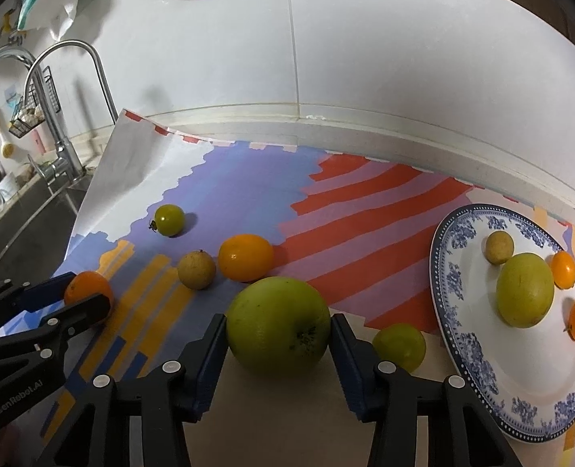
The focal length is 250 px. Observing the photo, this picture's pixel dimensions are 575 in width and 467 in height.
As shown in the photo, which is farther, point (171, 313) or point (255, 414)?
point (171, 313)

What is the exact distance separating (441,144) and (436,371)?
225 millimetres

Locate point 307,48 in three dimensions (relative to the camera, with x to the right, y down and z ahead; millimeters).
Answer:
(23, -199, 212)

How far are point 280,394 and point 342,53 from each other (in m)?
0.293

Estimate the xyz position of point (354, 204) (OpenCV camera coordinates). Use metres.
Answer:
(0.059, -0.026, 0.215)

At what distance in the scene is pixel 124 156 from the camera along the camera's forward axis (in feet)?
0.882

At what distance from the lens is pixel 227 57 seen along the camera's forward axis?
245mm

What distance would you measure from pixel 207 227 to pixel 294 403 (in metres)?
0.155

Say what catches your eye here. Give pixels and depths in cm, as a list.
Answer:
- blue-patterned plate [449,298]: 12.8 cm
- green apple [278,324]: 9.3 cm
- mat [235,185]: 25.1 cm

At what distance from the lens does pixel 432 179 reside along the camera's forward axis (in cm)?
23.0

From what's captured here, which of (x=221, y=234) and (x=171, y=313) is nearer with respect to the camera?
(x=171, y=313)

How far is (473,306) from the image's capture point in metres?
0.127

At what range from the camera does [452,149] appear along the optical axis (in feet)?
0.705

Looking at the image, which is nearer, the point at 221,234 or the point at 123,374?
the point at 123,374

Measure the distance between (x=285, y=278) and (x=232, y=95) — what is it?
0.272 meters

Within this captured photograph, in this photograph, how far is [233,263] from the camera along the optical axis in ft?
0.488

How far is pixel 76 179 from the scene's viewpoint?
0.396 meters

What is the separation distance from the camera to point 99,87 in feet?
1.069
